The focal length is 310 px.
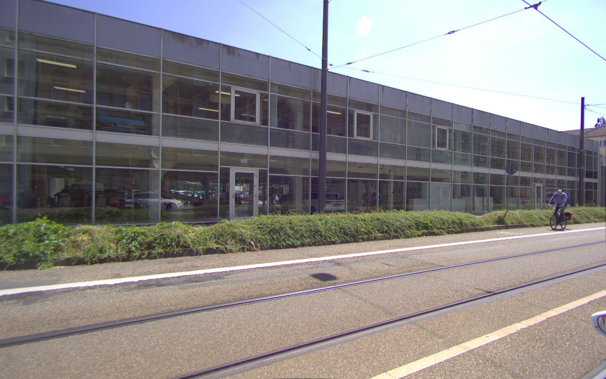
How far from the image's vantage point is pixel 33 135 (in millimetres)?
9794

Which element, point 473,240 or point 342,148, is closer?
point 473,240

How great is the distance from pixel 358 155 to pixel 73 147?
1226 centimetres

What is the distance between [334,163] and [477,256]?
1036 cm

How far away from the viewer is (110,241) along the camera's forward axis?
6846 millimetres

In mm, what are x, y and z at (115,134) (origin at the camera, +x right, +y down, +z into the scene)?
(-6626, -1923, 10821)

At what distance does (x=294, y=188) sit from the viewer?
613 inches

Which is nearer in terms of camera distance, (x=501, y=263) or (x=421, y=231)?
(x=501, y=263)

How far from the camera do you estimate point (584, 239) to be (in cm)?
1049

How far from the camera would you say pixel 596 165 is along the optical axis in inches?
1320

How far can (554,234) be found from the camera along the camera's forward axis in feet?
37.8

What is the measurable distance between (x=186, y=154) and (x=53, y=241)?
7134 millimetres

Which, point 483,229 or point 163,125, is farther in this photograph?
point 483,229

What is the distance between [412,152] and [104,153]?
615 inches

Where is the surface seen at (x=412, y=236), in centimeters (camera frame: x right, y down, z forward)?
(368, 147, 1068)

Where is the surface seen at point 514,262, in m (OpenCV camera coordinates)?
(4.52, 1.48, 6.70)

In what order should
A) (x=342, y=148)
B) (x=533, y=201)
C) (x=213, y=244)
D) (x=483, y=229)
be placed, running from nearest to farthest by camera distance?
(x=213, y=244) < (x=483, y=229) < (x=342, y=148) < (x=533, y=201)

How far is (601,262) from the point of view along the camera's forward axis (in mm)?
6879

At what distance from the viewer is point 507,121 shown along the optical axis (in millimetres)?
24090

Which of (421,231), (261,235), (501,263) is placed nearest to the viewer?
(501,263)

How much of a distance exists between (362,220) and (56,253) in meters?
8.06

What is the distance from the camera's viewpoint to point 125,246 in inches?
269

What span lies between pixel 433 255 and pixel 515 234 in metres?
6.12
